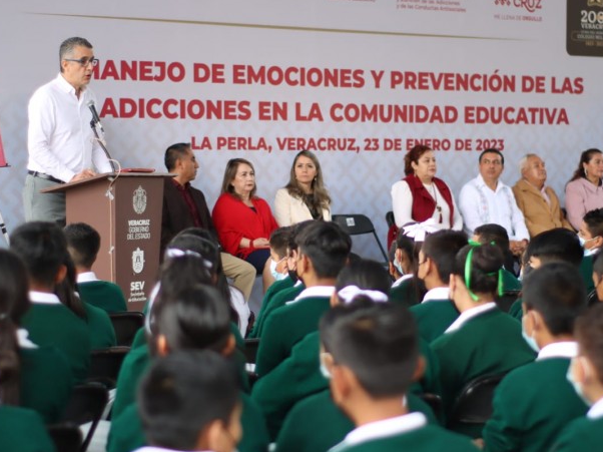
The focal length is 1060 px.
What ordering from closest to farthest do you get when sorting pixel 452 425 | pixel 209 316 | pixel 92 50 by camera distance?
1. pixel 209 316
2. pixel 452 425
3. pixel 92 50

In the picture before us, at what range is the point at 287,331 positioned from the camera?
3.43 m

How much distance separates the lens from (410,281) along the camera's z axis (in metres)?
4.49

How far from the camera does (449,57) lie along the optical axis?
28.0 ft

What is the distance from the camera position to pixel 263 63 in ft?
25.7

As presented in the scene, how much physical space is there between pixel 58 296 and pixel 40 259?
8.9 inches

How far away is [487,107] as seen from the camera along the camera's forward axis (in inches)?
343

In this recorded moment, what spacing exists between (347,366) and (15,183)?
5507 millimetres

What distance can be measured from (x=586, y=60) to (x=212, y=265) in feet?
20.8

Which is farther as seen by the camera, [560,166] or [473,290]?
[560,166]

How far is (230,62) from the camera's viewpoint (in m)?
7.72

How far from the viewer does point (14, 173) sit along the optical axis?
23.0 ft

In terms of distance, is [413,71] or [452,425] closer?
[452,425]

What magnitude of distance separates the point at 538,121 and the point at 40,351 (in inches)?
272

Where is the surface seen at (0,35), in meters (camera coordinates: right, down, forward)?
(-1.96, -1.24, 6.93)

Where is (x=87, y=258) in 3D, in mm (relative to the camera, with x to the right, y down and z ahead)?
(-860, 129, 4269)

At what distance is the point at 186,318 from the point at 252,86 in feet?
18.5

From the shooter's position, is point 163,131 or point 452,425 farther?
point 163,131

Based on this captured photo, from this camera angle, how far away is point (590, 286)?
5194 mm

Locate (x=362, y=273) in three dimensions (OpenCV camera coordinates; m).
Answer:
(0.19, 0.15, 3.26)

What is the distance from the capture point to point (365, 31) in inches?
322

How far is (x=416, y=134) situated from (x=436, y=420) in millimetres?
6011

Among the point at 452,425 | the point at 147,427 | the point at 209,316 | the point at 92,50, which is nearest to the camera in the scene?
the point at 147,427
